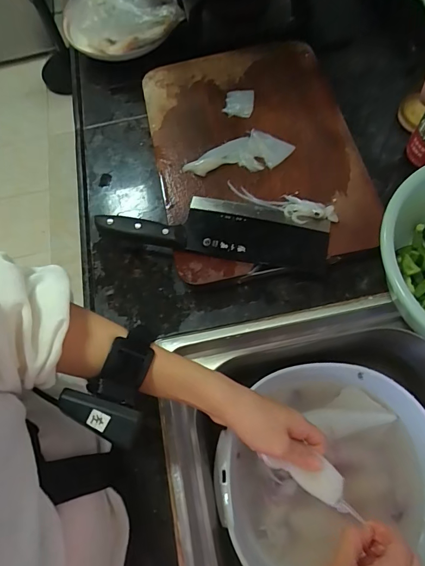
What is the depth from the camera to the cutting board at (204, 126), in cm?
54.1
